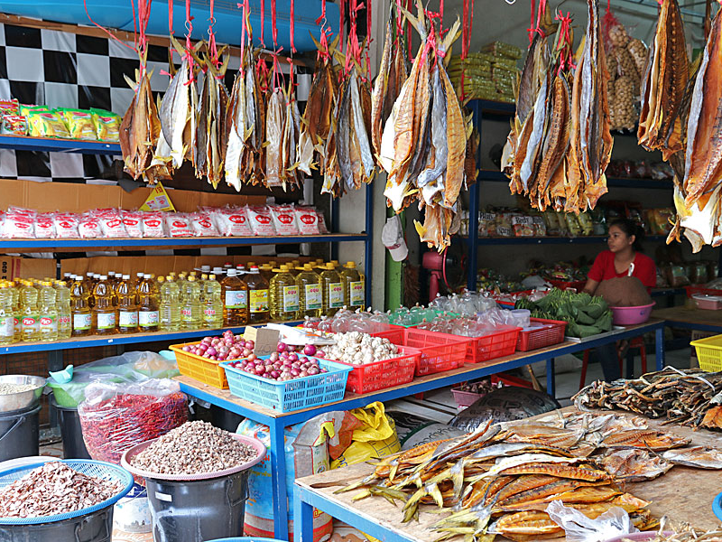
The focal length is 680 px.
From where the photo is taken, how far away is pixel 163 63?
16.7ft

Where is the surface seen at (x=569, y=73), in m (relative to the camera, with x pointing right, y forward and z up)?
(0.82, 2.66, 0.77)

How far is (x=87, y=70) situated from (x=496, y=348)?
338 centimetres

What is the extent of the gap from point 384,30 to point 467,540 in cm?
443

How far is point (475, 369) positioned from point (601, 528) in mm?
1893

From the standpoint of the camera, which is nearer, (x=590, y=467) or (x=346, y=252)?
(x=590, y=467)

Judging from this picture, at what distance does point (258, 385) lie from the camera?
2906mm

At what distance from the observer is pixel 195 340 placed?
16.3 ft

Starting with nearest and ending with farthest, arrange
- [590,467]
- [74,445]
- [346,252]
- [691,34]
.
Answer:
[590,467] → [74,445] → [346,252] → [691,34]

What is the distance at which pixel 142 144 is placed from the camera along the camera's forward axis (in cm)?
362

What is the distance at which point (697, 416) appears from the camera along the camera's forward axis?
2.59 m

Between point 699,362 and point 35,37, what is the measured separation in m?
4.56

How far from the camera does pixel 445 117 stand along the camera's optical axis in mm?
2417

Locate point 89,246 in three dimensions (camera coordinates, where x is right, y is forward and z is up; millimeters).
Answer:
(-1661, 4199, 152)

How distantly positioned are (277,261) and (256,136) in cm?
203

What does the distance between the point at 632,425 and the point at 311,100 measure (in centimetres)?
230

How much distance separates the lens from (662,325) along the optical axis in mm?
4950

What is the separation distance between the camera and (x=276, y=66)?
3.67 metres

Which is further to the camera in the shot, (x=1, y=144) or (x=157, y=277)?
(x=157, y=277)

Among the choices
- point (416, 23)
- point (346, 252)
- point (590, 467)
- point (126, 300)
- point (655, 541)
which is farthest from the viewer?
point (346, 252)

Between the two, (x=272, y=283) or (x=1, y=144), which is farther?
(x=272, y=283)

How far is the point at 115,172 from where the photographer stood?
490 cm

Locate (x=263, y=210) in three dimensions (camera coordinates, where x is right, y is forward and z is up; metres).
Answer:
(-0.71, 5.00, 0.44)
